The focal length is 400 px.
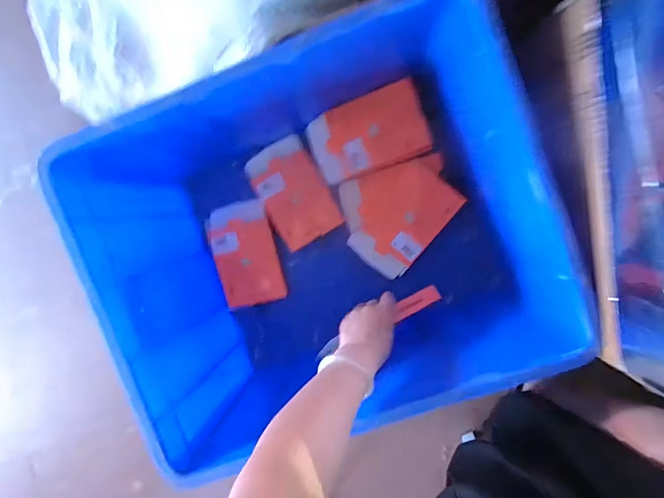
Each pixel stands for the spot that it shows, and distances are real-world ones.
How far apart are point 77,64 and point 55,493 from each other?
1.066 m

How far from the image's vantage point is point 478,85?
1.659 feet

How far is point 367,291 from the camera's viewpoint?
829 millimetres

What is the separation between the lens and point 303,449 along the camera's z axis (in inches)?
14.00

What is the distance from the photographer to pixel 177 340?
0.662 meters

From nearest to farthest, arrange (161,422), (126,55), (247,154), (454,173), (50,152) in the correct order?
(126,55)
(50,152)
(161,422)
(454,173)
(247,154)

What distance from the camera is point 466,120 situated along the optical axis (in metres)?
0.595

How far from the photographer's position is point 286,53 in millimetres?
470

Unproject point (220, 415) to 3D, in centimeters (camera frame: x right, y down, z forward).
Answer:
(-19.1, 28.4, 68.5)

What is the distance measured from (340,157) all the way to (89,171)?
0.416m

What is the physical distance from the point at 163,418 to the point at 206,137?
489mm

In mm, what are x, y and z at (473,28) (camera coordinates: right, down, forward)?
(167, -261, 459)

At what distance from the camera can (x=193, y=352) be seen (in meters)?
0.694

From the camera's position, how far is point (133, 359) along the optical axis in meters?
0.548

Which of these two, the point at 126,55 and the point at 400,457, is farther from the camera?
the point at 400,457

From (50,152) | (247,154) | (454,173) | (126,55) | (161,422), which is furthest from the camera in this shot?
(247,154)

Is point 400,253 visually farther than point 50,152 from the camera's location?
Yes

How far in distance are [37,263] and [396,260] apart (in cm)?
97.9

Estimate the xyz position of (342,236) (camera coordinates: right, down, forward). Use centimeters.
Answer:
(2.2, -2.7, 83.5)

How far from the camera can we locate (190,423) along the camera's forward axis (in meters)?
0.614

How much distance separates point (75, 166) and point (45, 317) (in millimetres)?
766

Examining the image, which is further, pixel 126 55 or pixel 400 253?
pixel 400 253

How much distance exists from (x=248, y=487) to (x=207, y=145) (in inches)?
24.35
